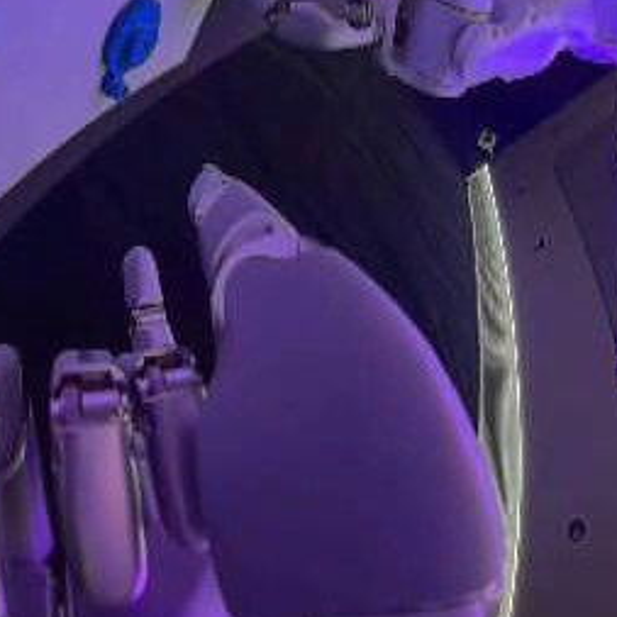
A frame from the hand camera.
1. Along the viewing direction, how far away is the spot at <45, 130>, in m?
0.187 m from the camera.
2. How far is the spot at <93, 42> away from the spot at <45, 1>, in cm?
Straight line: 7.4 cm.
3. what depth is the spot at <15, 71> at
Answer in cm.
Somewhere near 12.2 cm.
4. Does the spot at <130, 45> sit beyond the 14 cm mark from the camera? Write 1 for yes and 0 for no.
1
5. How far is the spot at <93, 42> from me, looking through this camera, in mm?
Around 178 mm.
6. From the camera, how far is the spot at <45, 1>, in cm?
Approximately 11.0 cm.
